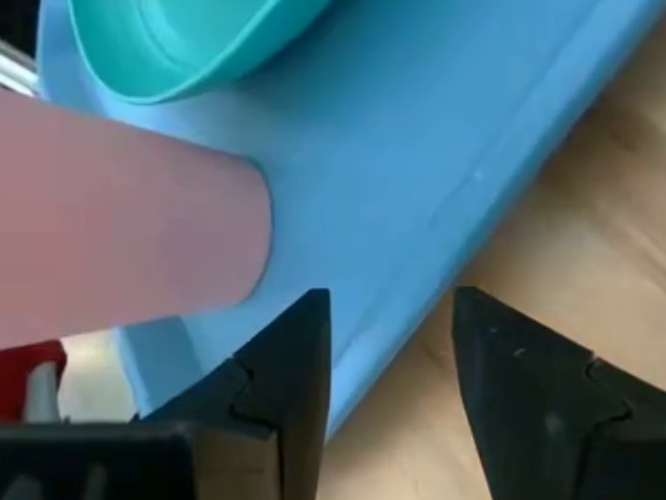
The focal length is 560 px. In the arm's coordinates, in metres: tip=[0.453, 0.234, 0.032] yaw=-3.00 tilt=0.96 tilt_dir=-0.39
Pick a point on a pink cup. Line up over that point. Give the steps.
Pink cup: at (59, 225)
Going straight down, the gripper lands at: (429, 304)
Gap right in the image ≈ -0.072 m
Gap up in the image ≈ 0.018 m
Image right, in the arm's axes = (cos(yaw), sin(yaw)) = (cos(-3.00), sin(-3.00)) = (-0.990, -0.141)
Image up, in the arm's axes = (-sin(yaw), cos(yaw)) = (0.141, -0.990)
Move = gap right × image right + gap up × image up = -0.072 × (-0.990, -0.141) + 0.018 × (0.141, -0.990) = (0.074, -0.008) m
Goal = tip + move = (0.453, 0.234) + (0.074, -0.008) = (0.527, 0.226) m
Distance to move = √(0.074² + (-0.008)²) = 0.074 m
Lined up already (within 0.02 m)? 0.074 ≥ 0.02, so no
